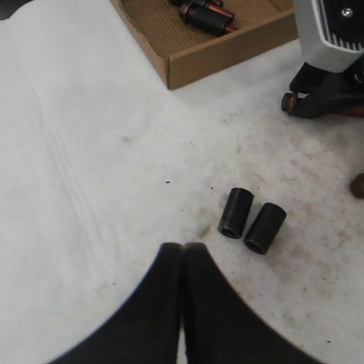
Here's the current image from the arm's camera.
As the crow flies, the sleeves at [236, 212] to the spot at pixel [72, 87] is 18.8 centimetres.
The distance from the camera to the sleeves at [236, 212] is 26.9 centimetres.
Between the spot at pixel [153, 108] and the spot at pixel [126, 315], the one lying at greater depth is the spot at pixel [153, 108].
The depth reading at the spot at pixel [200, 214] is 28.4 centimetres.
